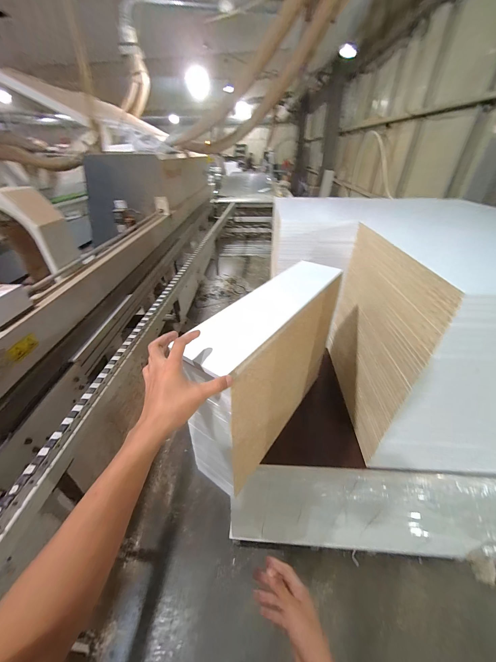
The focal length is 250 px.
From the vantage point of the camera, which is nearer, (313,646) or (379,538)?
(313,646)

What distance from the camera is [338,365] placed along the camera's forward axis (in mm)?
1017

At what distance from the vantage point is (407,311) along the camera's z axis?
58.4 cm

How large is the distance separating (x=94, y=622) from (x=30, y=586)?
4.192 feet

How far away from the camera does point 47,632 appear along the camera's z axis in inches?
9.43

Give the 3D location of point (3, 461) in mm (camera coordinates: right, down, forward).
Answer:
(-704, 377, 723)

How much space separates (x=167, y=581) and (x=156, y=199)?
2362 mm

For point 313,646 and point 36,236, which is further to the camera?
point 36,236

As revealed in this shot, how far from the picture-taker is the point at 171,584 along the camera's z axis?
1.102 metres

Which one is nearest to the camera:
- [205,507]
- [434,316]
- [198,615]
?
[434,316]

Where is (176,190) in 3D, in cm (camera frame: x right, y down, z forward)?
(-64.8, -126.9, 226.4)

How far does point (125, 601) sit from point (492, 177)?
9.525 feet

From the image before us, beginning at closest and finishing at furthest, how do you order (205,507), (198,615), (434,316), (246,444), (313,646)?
(313,646)
(434,316)
(246,444)
(198,615)
(205,507)

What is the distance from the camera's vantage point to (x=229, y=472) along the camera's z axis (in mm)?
590

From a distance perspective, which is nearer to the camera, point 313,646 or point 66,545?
point 66,545

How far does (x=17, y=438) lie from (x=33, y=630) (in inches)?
29.18

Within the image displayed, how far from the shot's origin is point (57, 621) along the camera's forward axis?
246mm

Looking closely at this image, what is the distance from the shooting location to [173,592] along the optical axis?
108.0 cm

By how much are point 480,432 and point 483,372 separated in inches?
9.00

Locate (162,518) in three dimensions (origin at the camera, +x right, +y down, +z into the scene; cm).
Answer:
(-43.9, 96.0, 128.7)

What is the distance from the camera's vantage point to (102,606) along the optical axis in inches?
41.29

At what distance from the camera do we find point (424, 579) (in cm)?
104.5

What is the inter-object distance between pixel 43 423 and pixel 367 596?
4.773ft
